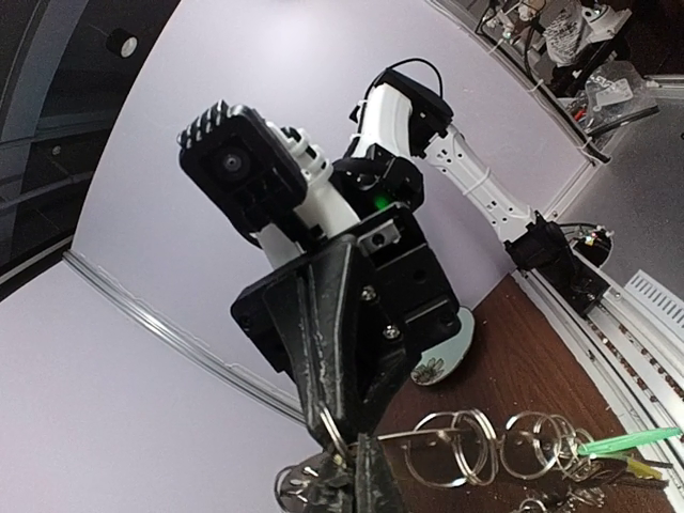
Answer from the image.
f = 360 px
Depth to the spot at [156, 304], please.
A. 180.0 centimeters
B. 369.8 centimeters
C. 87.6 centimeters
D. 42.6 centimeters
C
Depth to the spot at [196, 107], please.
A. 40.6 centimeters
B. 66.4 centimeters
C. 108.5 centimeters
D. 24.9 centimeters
B
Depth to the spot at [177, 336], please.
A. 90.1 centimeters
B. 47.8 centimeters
A
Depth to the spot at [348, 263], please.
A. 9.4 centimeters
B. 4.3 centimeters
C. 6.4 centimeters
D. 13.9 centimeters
D
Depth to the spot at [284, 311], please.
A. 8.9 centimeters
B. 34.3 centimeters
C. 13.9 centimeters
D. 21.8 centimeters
C
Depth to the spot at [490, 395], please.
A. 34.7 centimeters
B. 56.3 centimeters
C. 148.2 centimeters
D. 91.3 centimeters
B
